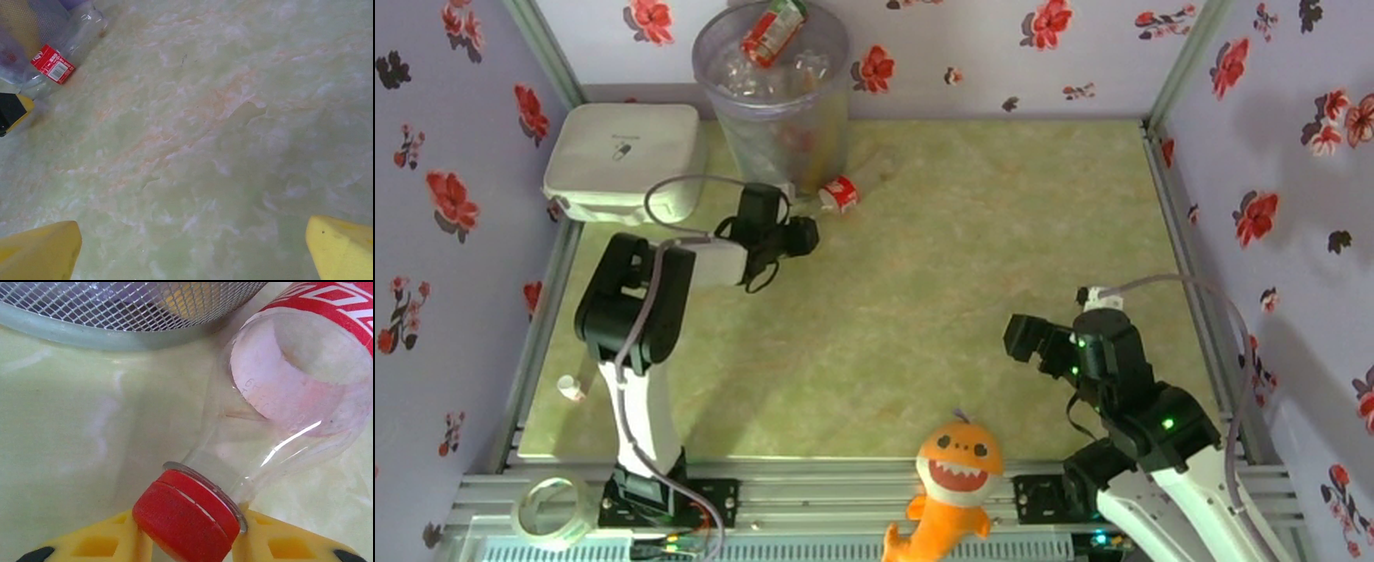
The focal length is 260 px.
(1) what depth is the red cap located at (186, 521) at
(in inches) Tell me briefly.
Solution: 2.6 inches, roughly.
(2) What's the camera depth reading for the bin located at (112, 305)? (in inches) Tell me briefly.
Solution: Approximately 3.6 inches.
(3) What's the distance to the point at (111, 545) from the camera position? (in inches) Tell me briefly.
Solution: The camera is 2.8 inches from the point at (111, 545).
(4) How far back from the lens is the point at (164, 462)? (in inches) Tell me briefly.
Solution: About 4.4 inches from the camera.
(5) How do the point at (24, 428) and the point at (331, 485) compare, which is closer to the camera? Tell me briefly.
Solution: The point at (24, 428), it seems.
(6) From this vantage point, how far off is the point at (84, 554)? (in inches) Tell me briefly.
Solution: That's 2.6 inches.
